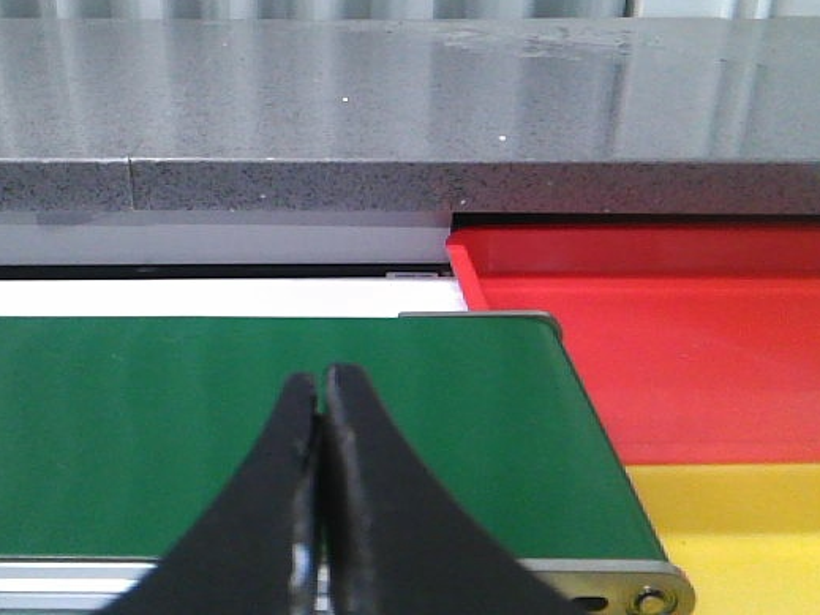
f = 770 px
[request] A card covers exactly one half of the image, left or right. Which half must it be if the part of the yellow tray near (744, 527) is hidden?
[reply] right
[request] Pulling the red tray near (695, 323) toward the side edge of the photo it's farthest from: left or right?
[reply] left
